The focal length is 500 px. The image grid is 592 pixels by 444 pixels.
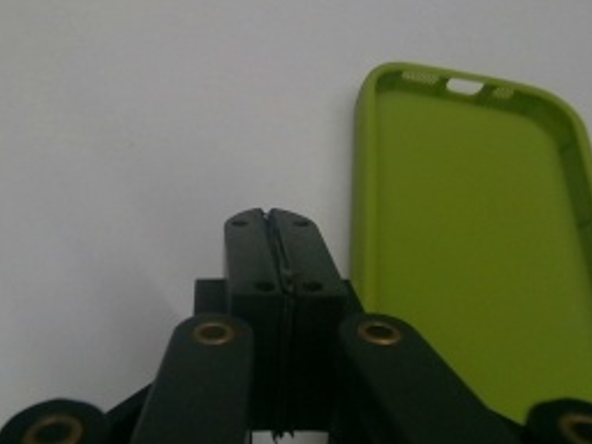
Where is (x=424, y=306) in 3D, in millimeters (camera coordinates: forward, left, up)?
(146, -35, -23)

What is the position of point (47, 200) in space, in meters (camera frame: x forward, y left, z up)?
(0.137, 0.072, 0.006)

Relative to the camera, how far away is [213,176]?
0.154 m

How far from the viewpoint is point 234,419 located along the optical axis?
0.178 ft

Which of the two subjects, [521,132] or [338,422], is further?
[521,132]

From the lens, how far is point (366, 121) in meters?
0.165

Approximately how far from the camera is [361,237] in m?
0.146

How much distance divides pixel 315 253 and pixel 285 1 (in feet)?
0.491

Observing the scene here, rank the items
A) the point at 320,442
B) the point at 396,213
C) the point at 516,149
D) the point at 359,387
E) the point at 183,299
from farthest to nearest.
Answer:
1. the point at 516,149
2. the point at 396,213
3. the point at 183,299
4. the point at 320,442
5. the point at 359,387

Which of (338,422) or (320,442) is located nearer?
(338,422)

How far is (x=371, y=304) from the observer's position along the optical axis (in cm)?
13.0

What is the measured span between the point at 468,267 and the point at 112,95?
0.407 feet

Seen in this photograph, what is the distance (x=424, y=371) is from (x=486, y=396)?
0.080m

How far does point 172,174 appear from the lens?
15.1 centimetres

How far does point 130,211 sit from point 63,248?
0.022 m

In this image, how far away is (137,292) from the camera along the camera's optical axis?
13.0 cm

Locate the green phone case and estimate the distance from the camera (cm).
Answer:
(475, 255), 15.8 cm

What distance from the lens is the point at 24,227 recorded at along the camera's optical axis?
0.431ft
